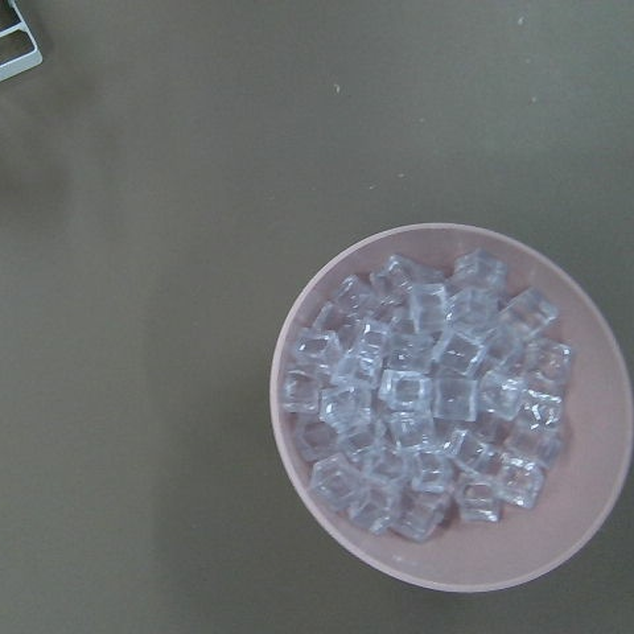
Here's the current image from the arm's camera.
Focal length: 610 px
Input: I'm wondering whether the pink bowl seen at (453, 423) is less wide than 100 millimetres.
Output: no
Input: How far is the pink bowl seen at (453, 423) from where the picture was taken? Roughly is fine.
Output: approximately 0.37 metres
